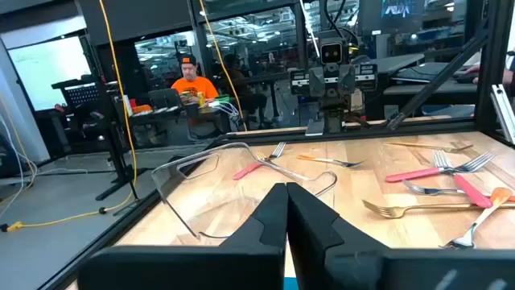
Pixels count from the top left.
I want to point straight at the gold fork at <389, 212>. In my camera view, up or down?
Down

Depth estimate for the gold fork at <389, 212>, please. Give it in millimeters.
Around 388 mm

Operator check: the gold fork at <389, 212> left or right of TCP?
Right

